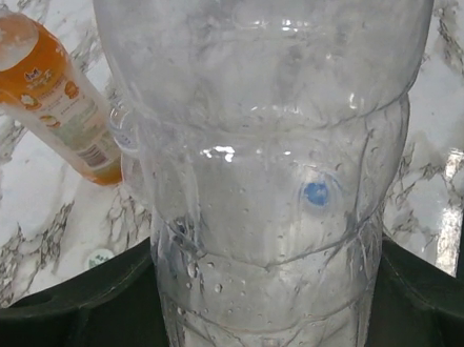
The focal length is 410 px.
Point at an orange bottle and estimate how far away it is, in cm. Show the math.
Position in the image: (46, 93)
Edge pixels: (7, 113), (62, 46)
Size in pixels = √((62 - 7)² + (113 - 46)²) = 87 px
Actual size ≈ 6.3 cm
Distance from the camera = focal length · actual size / size in pixels = 410 · 6.3 / 87 = 29.7 cm
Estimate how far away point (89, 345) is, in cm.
6.8
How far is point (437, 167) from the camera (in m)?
0.404
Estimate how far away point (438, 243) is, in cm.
37.1
